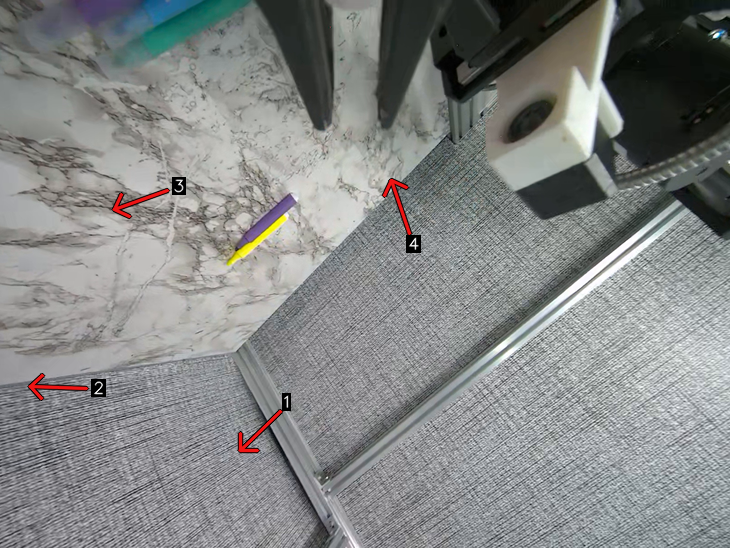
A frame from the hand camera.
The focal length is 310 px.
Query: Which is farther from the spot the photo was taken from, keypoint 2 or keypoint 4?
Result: keypoint 4
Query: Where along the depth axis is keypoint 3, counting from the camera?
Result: approx. 303 millimetres
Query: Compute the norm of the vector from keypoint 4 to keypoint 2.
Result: approx. 670 millimetres
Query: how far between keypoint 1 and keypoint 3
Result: approx. 557 millimetres
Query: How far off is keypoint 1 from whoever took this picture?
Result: approx. 658 millimetres
